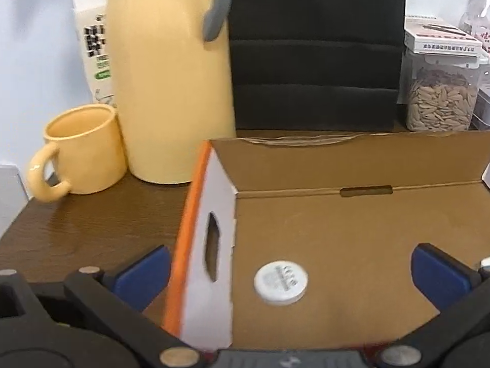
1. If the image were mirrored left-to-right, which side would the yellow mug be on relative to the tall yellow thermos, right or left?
Right.
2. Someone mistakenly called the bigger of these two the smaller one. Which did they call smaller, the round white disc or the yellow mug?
The yellow mug.
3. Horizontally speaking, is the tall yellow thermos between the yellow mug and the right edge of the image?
Yes.
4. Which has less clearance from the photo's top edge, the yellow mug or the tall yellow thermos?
The tall yellow thermos.
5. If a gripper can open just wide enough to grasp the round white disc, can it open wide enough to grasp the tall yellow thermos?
No.
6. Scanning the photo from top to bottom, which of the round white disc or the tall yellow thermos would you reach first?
The tall yellow thermos.
